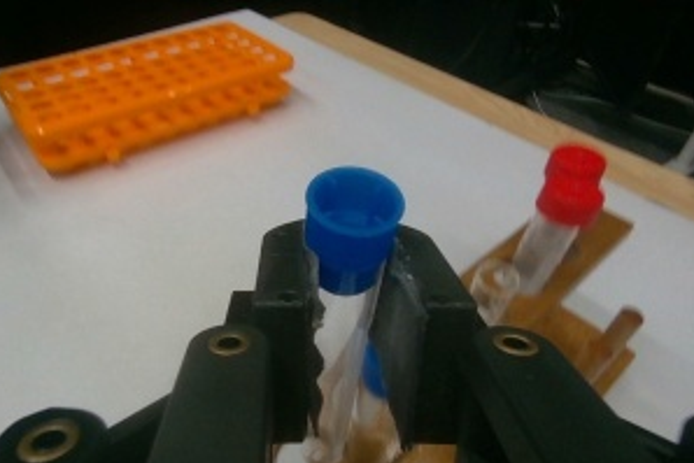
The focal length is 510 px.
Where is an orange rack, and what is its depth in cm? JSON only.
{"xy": [103, 101], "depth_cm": 40.8}
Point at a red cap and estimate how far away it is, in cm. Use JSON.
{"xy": [569, 198], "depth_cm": 17.8}
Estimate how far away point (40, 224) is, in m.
0.362
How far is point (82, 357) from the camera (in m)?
0.280
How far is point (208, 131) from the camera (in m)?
0.461
